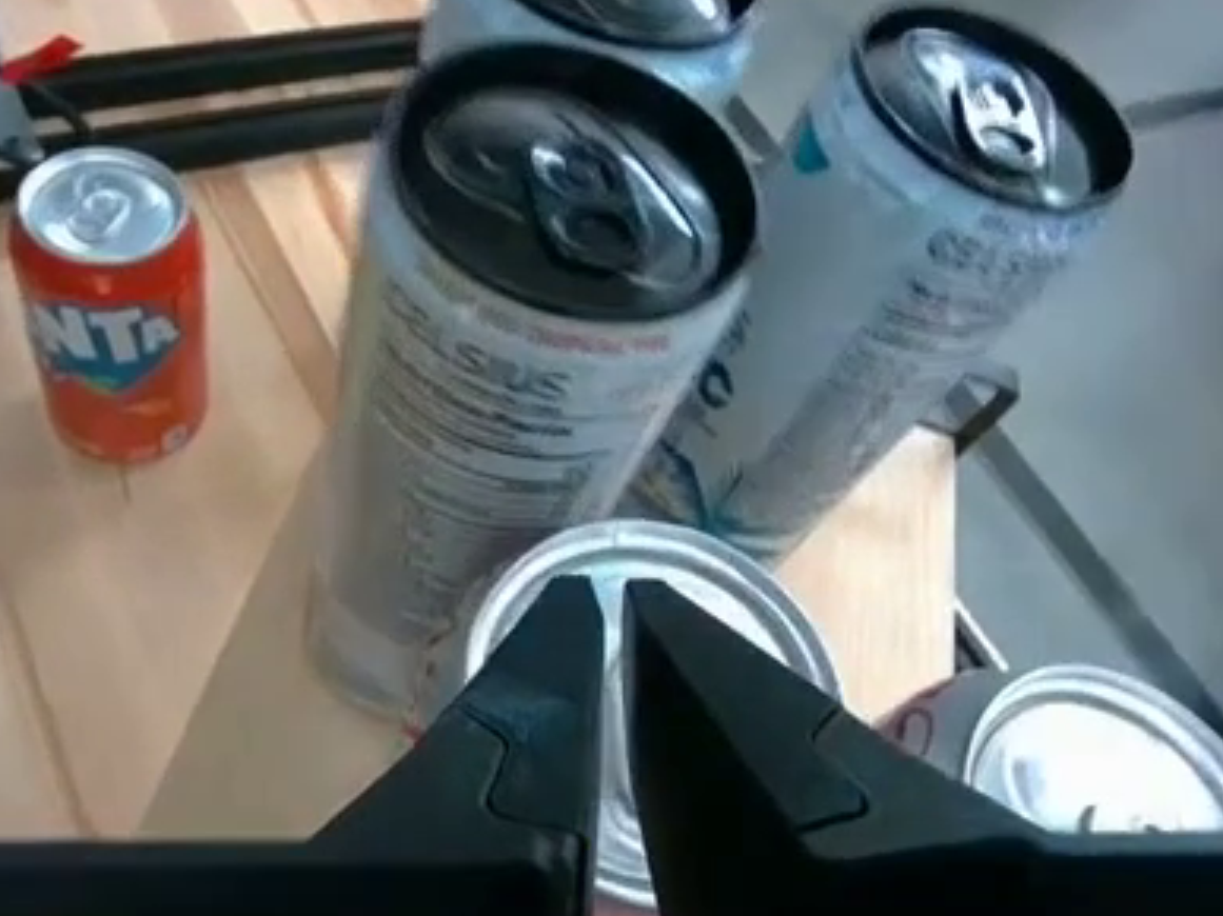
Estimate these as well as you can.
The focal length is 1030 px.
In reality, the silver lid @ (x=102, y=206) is 2.1 in wide.
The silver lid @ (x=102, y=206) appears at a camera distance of 13.6 in.
